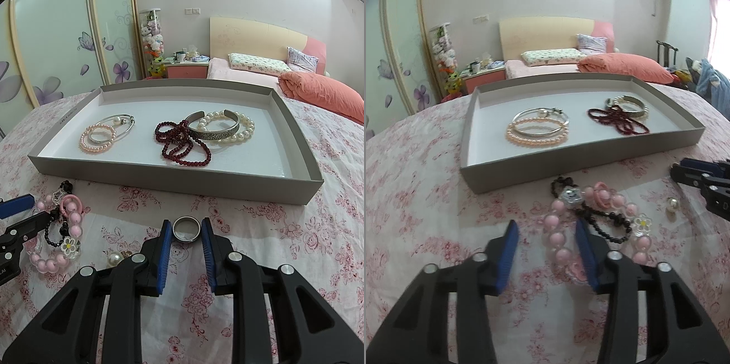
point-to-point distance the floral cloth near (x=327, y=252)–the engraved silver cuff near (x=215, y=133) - 16.1 cm.
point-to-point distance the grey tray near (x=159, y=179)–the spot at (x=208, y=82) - 20.8 cm.
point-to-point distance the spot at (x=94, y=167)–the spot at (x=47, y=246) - 9.3 cm.
